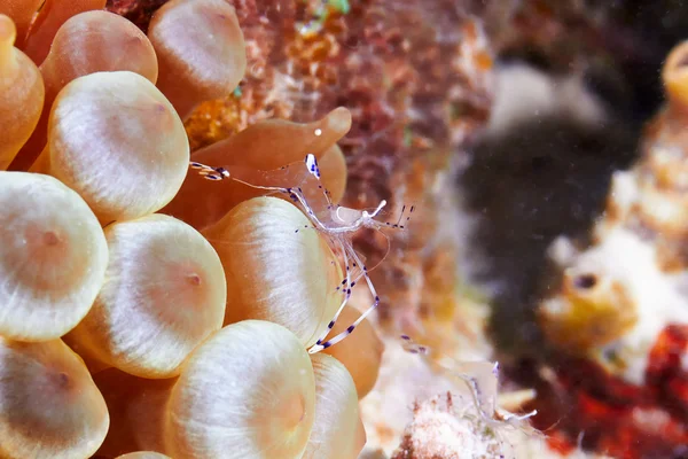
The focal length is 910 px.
<question>Tell me the distance between the camera and the transparent shrimp at (321, 220). Measure in inches. Roughly is fine.</question>
<answer>Around 4 inches.</answer>
